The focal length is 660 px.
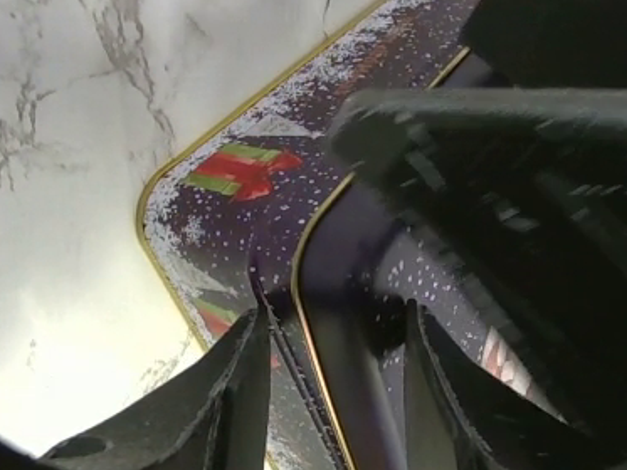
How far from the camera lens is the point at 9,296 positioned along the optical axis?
5.86 inches

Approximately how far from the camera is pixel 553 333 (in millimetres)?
103

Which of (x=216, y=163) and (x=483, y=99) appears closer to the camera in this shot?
(x=483, y=99)

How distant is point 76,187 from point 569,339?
113mm

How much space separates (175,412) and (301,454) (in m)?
0.10

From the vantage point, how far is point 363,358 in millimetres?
136

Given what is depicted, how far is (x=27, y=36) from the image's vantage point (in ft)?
0.46

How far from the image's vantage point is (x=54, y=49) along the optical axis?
144mm

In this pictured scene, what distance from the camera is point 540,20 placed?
0.512 feet

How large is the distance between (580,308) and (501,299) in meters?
0.01

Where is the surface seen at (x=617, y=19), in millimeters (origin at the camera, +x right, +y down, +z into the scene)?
(70, -49, 147)

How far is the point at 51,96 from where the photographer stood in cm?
14.6

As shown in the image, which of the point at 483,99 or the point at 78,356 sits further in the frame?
the point at 78,356

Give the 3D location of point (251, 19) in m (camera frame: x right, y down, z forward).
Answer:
(-0.017, -0.060, 0.185)

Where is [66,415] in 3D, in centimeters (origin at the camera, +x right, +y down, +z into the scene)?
(-6.2, 4.6, 16.7)

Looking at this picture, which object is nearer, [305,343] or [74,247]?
[305,343]

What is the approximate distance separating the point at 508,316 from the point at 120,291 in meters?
0.10

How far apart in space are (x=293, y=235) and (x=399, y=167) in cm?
3.8

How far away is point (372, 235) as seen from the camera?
13.5cm

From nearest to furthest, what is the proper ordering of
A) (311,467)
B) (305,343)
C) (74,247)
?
(305,343), (74,247), (311,467)

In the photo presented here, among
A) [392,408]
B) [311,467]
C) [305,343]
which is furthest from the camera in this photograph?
[311,467]

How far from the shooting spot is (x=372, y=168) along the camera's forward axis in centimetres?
10.9

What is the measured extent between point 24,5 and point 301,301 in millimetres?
83
